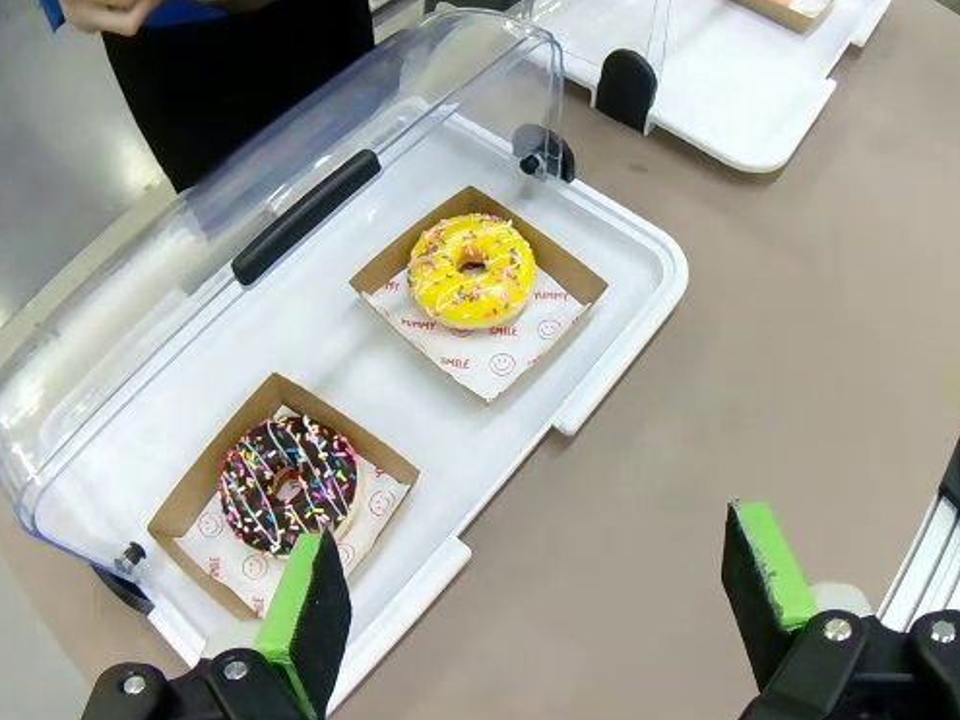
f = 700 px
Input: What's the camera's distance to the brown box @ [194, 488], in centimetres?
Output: ~43.1 centimetres
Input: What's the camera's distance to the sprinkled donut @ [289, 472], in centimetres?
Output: ~42.1 centimetres
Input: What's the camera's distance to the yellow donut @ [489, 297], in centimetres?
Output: ~49.0 centimetres
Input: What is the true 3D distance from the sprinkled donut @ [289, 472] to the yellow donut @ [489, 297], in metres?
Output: ~0.181 metres
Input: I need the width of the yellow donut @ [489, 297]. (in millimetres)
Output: ~90 millimetres
